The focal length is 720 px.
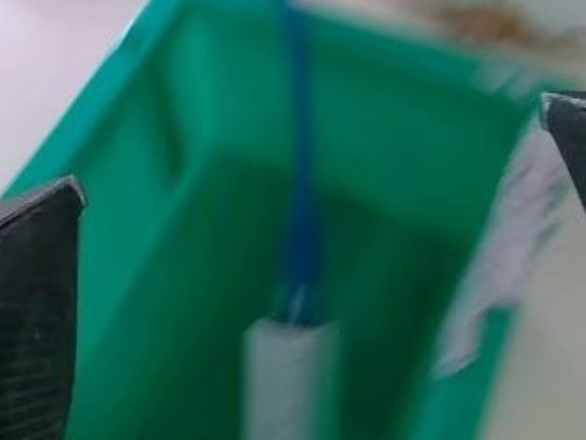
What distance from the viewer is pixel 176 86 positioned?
8.20 inches

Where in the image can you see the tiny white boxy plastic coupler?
(291,387)

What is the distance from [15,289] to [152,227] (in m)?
0.149

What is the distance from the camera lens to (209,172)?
0.774ft

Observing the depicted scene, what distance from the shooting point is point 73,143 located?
0.179 m

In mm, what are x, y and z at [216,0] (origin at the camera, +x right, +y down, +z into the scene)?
(-21, -59, 189)

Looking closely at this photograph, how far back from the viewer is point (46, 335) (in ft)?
0.269

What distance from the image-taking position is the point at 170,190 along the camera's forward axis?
22.8cm

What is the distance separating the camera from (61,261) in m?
0.090

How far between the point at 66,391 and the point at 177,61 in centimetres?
13.6

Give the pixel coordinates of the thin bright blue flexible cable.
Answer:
(302, 139)

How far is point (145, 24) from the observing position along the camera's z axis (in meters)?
0.192

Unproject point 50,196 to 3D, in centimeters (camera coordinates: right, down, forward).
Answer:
(-3.2, -0.3, 9.1)

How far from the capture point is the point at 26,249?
0.081m
